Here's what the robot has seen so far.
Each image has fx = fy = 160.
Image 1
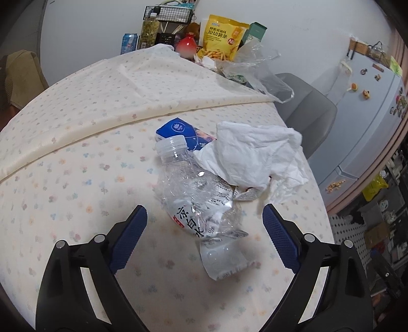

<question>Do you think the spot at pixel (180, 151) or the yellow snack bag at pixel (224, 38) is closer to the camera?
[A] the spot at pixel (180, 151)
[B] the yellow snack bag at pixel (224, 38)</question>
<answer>[A]</answer>
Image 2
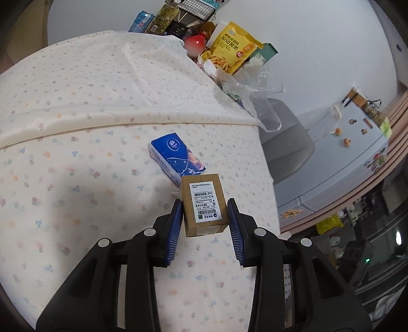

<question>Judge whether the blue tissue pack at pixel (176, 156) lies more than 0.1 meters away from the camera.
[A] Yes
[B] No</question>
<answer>[A]</answer>
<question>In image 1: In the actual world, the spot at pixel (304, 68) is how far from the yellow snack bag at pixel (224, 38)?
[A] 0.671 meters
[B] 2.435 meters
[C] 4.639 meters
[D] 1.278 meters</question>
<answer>[A]</answer>
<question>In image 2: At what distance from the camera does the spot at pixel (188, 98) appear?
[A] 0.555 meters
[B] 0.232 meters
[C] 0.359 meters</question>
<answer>[C]</answer>
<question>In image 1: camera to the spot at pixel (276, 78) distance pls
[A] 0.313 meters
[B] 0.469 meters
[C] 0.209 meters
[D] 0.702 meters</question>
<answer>[B]</answer>
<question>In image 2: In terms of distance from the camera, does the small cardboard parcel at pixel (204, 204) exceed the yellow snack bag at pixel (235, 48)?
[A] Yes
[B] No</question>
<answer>[B]</answer>
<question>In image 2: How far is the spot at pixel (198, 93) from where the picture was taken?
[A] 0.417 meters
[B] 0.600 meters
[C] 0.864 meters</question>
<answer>[A]</answer>
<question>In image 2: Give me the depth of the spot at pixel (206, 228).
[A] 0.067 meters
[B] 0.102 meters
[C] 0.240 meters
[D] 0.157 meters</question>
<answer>[B]</answer>
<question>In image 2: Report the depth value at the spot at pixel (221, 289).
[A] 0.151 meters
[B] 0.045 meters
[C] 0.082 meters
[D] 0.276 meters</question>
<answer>[A]</answer>
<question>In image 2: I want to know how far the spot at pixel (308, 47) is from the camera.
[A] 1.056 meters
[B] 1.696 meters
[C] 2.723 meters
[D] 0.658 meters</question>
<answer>[D]</answer>
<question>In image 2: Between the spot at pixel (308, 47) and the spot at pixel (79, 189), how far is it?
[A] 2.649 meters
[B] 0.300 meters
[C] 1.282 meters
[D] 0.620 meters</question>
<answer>[C]</answer>
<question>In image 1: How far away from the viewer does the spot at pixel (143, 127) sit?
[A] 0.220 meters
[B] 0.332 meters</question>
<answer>[A]</answer>
